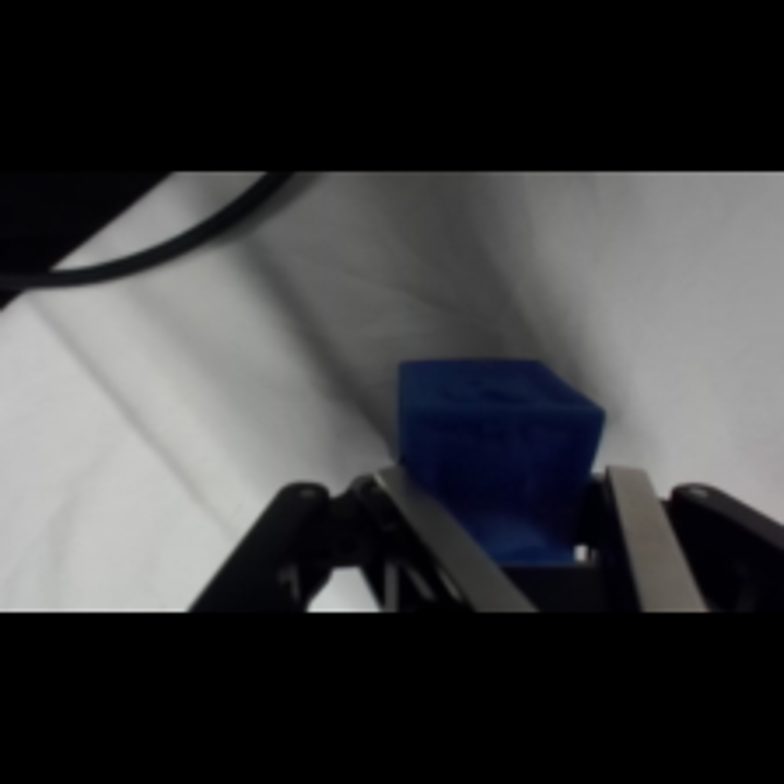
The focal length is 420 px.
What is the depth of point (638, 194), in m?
0.150
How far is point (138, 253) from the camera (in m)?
0.160
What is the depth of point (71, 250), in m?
0.163
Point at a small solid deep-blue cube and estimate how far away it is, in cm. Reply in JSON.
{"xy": [509, 446], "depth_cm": 11.5}
